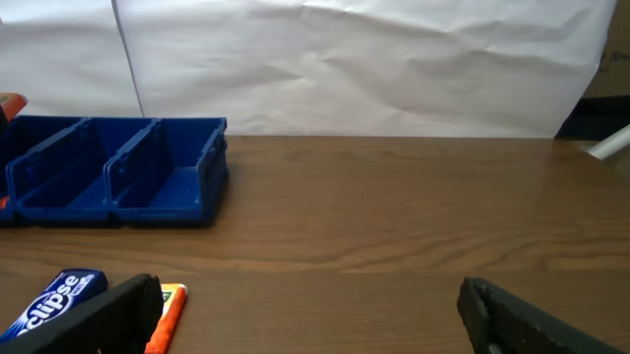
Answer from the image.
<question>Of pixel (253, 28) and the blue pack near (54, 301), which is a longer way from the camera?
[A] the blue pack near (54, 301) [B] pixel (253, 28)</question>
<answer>B</answer>
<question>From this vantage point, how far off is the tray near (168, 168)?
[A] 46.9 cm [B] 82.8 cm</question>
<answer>A</answer>
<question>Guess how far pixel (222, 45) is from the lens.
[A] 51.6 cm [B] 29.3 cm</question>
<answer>A</answer>
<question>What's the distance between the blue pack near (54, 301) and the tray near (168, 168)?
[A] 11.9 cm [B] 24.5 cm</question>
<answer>B</answer>
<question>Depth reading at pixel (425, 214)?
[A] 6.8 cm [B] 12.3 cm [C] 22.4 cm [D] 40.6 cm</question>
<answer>D</answer>
